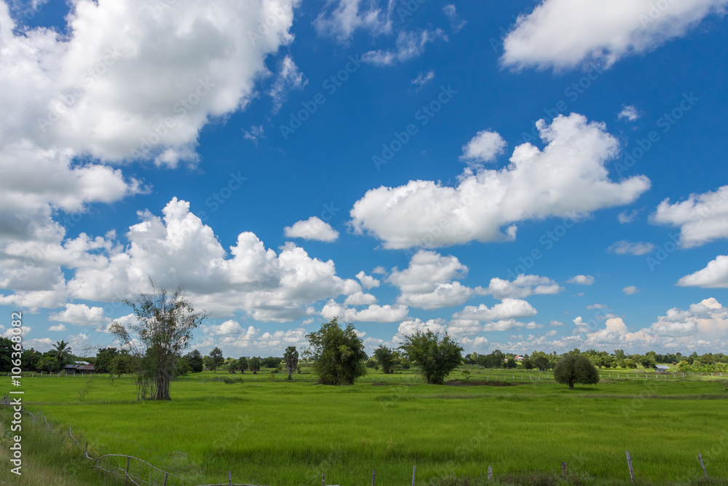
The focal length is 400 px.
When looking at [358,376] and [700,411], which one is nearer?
[700,411]

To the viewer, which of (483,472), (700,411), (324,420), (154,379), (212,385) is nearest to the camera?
(483,472)

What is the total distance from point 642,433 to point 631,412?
8965 millimetres

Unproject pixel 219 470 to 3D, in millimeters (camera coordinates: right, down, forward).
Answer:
(-5049, 7936, 14039)

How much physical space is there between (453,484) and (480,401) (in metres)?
25.9

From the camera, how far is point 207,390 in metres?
51.6

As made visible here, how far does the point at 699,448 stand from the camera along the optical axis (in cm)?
1703

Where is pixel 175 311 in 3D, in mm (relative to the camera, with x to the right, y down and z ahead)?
(-17709, 6440, 37812)

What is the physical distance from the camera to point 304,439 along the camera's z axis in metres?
17.9

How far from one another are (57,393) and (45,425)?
2957 cm

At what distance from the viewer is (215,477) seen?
12930mm

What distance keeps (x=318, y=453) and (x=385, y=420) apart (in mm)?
9245

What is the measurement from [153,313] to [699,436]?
1574 inches

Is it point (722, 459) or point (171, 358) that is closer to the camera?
point (722, 459)

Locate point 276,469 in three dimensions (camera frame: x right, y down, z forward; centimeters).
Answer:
(-309, 796, 1413)

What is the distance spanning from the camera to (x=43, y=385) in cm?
5731

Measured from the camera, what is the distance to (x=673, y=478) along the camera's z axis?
13195 mm

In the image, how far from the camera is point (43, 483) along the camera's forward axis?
391 inches

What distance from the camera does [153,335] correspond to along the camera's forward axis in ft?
121

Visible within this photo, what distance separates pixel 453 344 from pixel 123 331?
4591 cm

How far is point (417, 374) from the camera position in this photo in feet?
223

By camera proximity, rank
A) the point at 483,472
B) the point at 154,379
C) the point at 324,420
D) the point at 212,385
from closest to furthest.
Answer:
the point at 483,472
the point at 324,420
the point at 154,379
the point at 212,385
